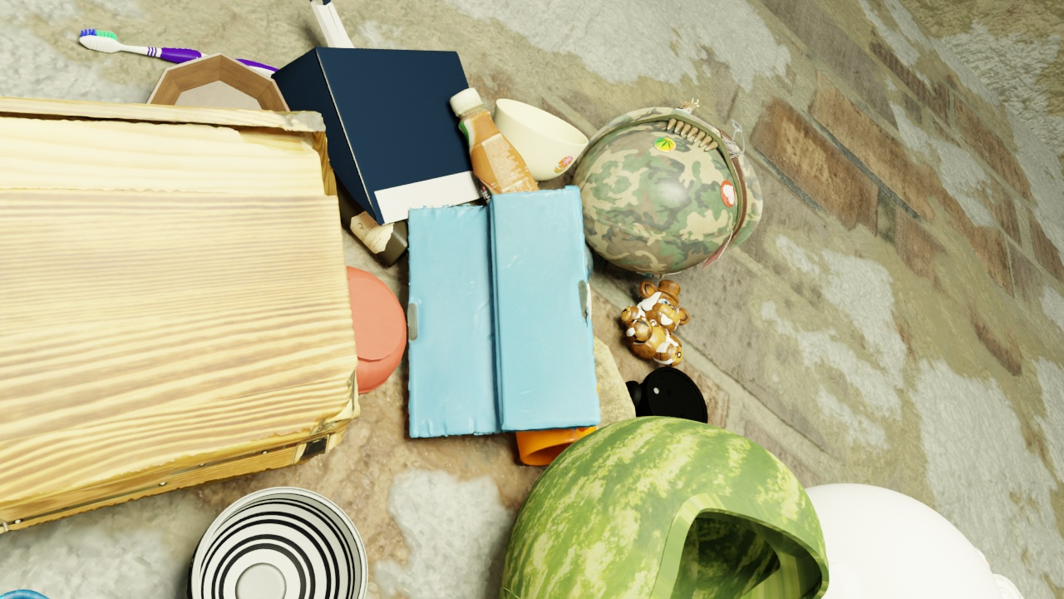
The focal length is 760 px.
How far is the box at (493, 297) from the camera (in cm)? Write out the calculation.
Edge pixels: (504, 194), (504, 432)
True span ≈ 22.0 cm
Span in pixels = 432 − 194 = 238 px
Depth = focal length × true span / span in pixels = 760 × 22.0 / 238 = 70.3 cm
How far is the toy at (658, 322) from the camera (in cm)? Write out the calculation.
Edge pixels: (663, 279), (663, 365)
True span ≈ 10.4 cm
Span in pixels = 365 − 279 = 86 px
Depth = focal length × true span / span in pixels = 760 × 10.4 / 86 = 91.9 cm
